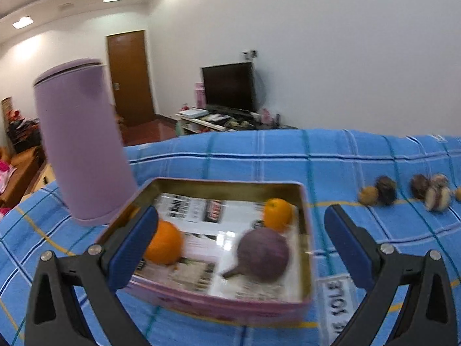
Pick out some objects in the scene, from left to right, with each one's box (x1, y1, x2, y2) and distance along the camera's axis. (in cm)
1. purple cylindrical container: [34, 59, 137, 226], 20.0 cm
2. pink rectangular box: [99, 178, 313, 326], 10.3 cm
3. brown wooden door: [107, 31, 156, 126], 346.1 cm
4. orange fruit: [144, 220, 183, 265], 16.7 cm
5. black television: [201, 62, 257, 112], 182.3 cm
6. purple round fruit: [222, 227, 290, 282], 13.9 cm
7. orange fruit: [263, 198, 293, 233], 19.9 cm
8. small yellow-brown fruit: [358, 186, 378, 206], 22.8 cm

